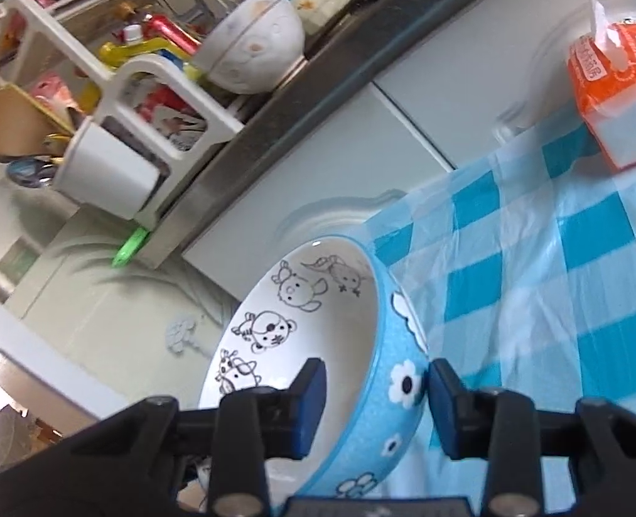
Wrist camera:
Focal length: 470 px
[request] How much distance separates the camera from the orange tissue pack near column 635, row 95 in millimeters?
[reply] 239 millimetres.
[request] When you look at this photo, can you tell me which of the two, the point at column 388, row 9 or the point at column 272, row 140, is positioned farther away from the camera that took it?
[reply] The point at column 272, row 140.
[request] How much farther off is the point at column 84, row 122 than the point at column 618, row 17 in millimeters?
[reply] 180 millimetres.
[request] What is the direct line distance between the point at column 388, row 9 and the point at column 252, row 54 in millimeters?
[reply] 143 millimetres.
[request] Quick one: depth of the point at column 295, row 17 in millimeters?
[reply] 437 millimetres.
[request] Estimate how far from the lens the point at column 252, row 54 is. Use millimeters.
[reply] 420 millimetres.
